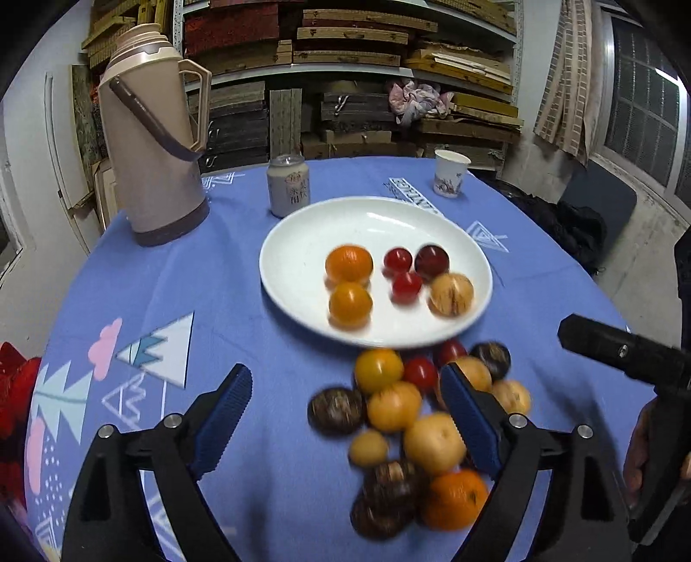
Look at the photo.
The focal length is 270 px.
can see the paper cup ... yes
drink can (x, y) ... column 288, row 186
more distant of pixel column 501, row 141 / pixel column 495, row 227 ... pixel column 501, row 141
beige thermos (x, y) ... column 151, row 143
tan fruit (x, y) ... column 450, row 294
